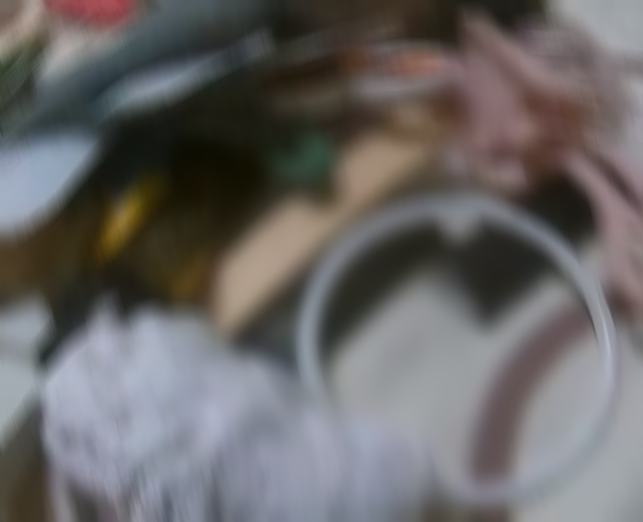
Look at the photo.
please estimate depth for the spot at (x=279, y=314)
14.3 centimeters.
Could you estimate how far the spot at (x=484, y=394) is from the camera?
13.0 centimeters.
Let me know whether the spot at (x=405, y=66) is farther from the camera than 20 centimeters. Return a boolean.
False
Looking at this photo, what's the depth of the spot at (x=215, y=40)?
15.5 centimeters.
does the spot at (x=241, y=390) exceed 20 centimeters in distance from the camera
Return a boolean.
False
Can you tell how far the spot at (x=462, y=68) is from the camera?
17.4 centimeters.
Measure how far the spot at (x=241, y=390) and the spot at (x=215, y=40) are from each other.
10.7 centimeters.
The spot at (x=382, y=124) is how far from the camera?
16.2 centimeters.
